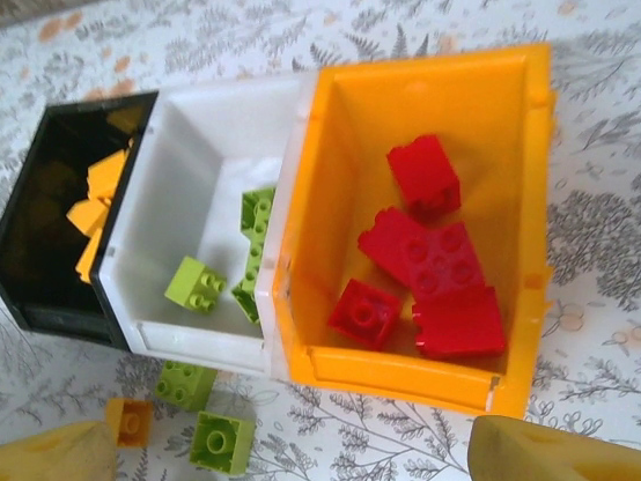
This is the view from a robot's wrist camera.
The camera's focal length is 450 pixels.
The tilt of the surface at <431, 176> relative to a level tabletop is 0 deg.
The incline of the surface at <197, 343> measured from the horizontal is 38 deg.
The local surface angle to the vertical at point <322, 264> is 1 deg.
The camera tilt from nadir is 30 deg.
